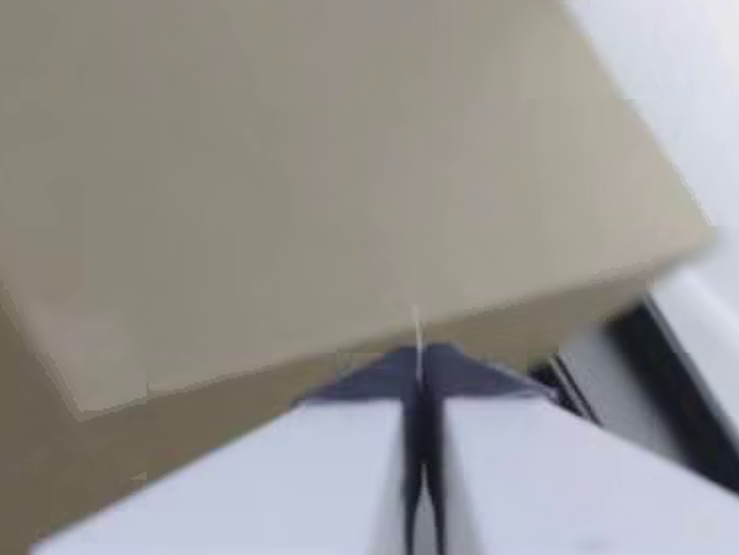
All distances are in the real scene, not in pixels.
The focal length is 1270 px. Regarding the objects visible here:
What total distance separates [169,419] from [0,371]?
0.039 meters

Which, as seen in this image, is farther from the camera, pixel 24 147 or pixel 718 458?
pixel 718 458

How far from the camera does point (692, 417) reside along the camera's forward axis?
2.362 ft

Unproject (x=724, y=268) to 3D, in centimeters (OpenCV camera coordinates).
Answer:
(23.7, -0.6, 83.5)

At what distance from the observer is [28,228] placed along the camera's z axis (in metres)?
0.220

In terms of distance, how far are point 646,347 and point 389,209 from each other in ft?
1.442

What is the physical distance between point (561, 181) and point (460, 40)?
5.9 centimetres

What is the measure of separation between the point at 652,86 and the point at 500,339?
1.379 ft

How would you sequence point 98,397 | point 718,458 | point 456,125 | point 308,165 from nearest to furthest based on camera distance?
point 98,397, point 308,165, point 456,125, point 718,458

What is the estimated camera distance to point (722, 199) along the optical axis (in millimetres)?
815

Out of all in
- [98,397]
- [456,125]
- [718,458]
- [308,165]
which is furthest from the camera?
[718,458]

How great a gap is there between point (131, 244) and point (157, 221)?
1.1 centimetres

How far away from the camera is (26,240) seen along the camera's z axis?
21.7 cm

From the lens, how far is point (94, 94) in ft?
0.841

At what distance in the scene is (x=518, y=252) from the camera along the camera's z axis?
1.212 feet

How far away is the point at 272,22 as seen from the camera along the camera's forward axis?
334mm

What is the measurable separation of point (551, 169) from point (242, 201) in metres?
0.179

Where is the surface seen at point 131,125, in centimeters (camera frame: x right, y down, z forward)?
(-4.8, -3.1, 26.0)

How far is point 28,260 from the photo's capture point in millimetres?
215

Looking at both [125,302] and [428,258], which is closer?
[125,302]

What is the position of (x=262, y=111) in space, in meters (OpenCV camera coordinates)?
(-0.025, -0.039, 0.304)

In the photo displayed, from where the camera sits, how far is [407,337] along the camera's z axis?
30.1cm

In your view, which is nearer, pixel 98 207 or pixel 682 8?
pixel 98 207
